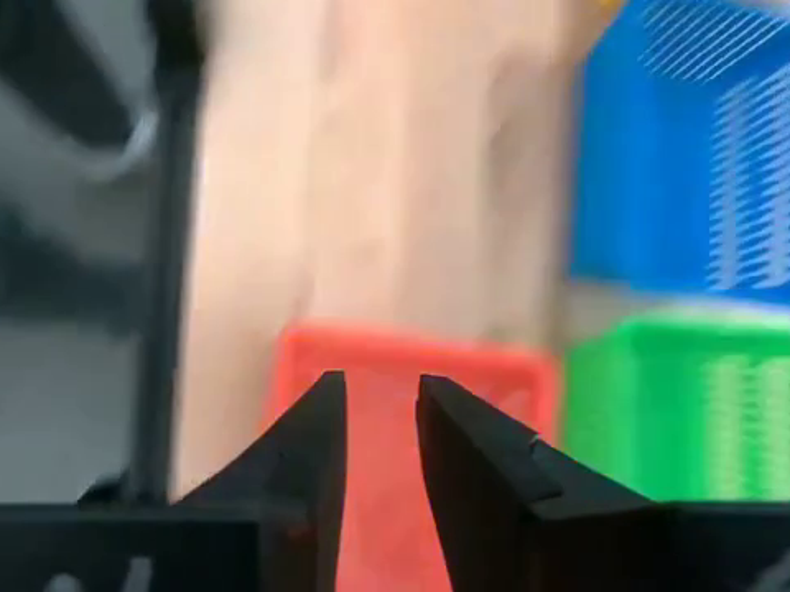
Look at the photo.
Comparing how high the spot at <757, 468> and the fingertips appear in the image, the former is lower.
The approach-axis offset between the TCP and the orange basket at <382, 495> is 0.11 m.
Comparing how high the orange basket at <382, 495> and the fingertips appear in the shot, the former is lower.
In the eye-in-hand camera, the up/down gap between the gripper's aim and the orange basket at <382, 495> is 0.12 m down.
